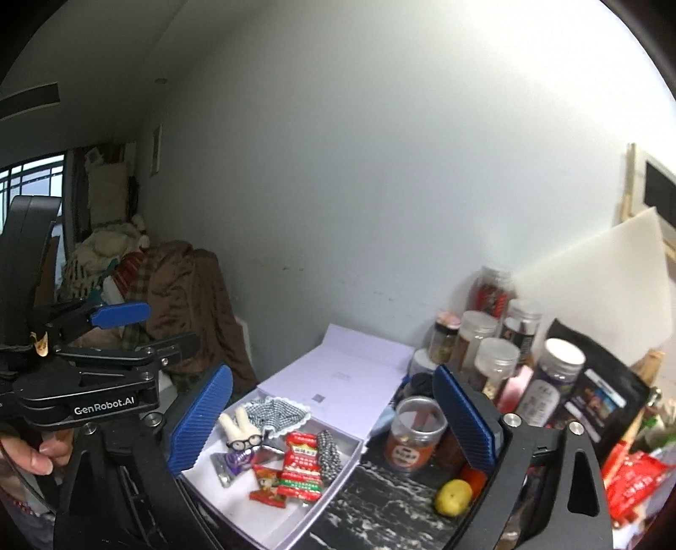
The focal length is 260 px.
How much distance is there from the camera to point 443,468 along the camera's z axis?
0.335 metres

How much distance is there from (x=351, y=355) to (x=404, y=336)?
0.128 m

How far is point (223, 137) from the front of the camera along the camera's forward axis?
0.831 meters

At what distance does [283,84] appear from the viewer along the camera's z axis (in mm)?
598

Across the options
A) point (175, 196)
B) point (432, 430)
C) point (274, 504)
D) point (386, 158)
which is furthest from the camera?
point (175, 196)

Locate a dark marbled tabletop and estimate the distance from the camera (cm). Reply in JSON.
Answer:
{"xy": [380, 499], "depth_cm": 29.3}

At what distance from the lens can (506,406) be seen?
28.4cm

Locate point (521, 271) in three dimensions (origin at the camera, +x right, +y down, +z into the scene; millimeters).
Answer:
(328, -31, 371)

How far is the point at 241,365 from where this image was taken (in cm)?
90.0

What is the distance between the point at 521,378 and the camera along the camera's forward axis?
1.032 ft

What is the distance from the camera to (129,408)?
0.085 meters

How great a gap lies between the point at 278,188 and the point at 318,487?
715 millimetres

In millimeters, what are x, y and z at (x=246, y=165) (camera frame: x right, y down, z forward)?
(-294, -417, 771)

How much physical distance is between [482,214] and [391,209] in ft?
0.619

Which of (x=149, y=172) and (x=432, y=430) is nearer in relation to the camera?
(x=432, y=430)

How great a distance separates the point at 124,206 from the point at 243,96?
2332 mm

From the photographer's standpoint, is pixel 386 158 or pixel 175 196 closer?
pixel 386 158

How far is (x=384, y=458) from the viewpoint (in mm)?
370
